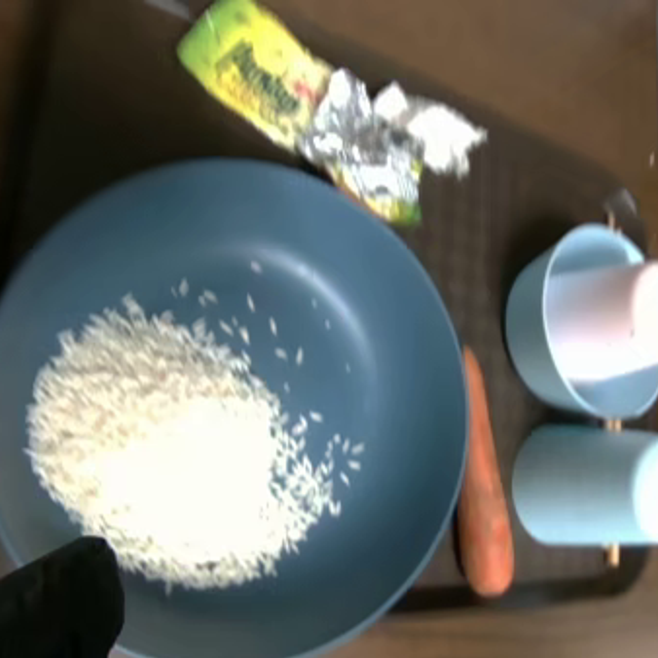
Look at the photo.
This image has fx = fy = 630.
Q: State whether the dark-blue bowl at column 201, row 217 lies to the right or left of the light-blue bowl at column 616, row 398 as seen in the image.
A: left
Q: Which way must the brown serving tray at column 115, row 115 move to reach the light-blue bowl at column 616, row 398, left or right?
A: right
Q: Within the camera frame, is the dark-blue bowl at column 201, row 217 situated up or down from the light-blue bowl at column 616, row 398?
A: up
Q: Please state whether the brown serving tray at column 115, row 115 is down or up from the light-blue bowl at column 616, row 398 in the image frame.
A: up
